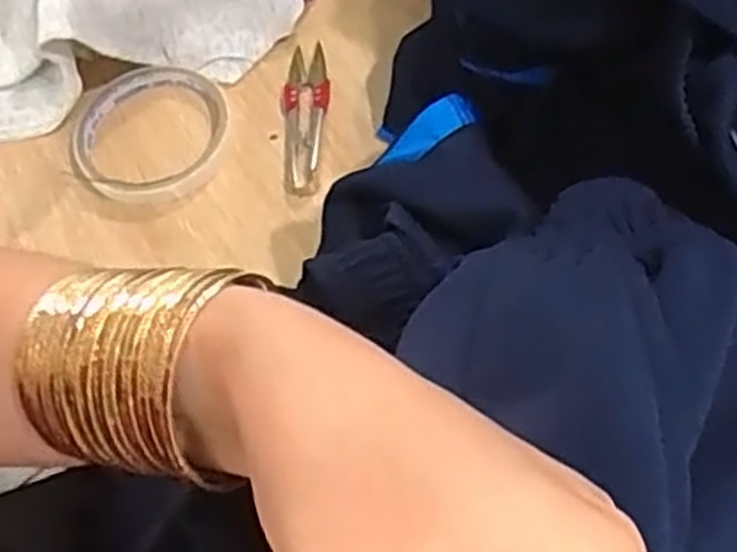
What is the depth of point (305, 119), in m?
0.487
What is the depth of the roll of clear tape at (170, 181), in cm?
48.3
